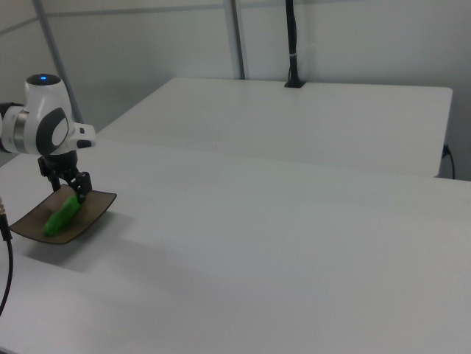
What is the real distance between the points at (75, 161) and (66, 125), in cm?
14.8
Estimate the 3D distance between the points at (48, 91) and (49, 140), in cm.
10.5
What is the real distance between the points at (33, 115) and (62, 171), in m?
0.24
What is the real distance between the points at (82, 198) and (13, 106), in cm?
31.2
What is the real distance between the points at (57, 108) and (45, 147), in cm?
9.2
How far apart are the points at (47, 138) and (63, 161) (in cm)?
16.3
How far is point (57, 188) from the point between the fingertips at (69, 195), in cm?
4.0
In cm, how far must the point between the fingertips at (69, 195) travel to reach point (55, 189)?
4.1
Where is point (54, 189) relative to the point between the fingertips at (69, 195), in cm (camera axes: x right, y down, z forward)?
-3.9, -1.4, -0.1
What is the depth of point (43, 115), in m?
0.91
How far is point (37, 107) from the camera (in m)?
0.92
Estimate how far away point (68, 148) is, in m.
1.05
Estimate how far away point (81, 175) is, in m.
1.10
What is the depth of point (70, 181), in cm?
112.1
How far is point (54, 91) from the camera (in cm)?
94.4
